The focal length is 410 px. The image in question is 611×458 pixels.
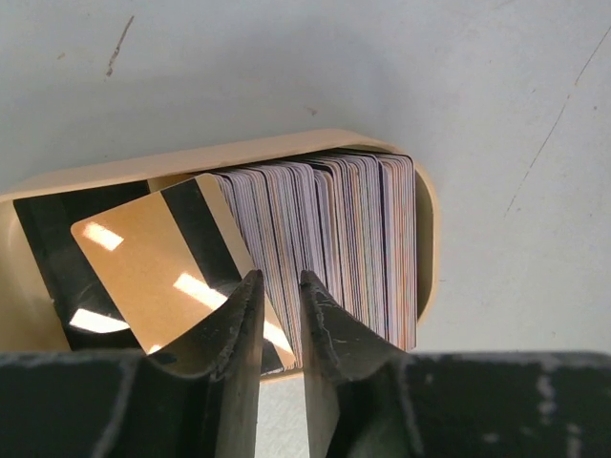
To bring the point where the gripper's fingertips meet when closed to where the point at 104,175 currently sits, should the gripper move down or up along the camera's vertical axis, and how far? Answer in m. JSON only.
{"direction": "up", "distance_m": 0.039}

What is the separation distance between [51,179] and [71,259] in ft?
0.105

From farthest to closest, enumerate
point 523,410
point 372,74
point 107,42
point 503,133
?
point 503,133 → point 372,74 → point 107,42 → point 523,410

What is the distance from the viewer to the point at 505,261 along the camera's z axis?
238mm

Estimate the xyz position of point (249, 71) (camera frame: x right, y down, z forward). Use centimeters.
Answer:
(-2.4, -6.8, 17.5)

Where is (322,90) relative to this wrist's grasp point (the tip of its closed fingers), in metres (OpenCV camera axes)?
(0.016, -0.080, 0.035)

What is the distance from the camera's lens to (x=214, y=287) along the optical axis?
0.145 m

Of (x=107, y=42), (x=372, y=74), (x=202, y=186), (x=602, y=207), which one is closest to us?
(x=202, y=186)

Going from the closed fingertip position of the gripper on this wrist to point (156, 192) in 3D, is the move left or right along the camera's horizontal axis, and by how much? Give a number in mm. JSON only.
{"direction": "left", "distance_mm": 44}

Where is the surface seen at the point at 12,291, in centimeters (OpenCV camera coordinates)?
(-12.9, 2.7, 17.3)

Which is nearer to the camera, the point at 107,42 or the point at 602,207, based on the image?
the point at 107,42

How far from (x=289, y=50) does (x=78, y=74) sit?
8.7 centimetres

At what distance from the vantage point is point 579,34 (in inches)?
7.84

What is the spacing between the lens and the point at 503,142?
0.692 ft

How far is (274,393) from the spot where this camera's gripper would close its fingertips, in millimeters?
120

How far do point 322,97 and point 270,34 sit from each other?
34mm

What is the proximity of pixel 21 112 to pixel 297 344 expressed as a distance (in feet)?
0.483

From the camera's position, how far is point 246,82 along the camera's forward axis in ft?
0.577

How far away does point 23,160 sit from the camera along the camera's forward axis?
0.551 feet

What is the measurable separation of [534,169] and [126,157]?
0.667 ft

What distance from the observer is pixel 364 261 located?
0.154m

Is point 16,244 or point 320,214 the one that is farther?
point 16,244

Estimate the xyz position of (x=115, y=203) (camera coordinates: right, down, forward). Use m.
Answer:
(-0.071, -0.009, 0.148)

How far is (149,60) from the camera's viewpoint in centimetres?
16.5

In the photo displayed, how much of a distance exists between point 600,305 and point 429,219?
6.52 inches

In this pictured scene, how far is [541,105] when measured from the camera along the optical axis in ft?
0.682
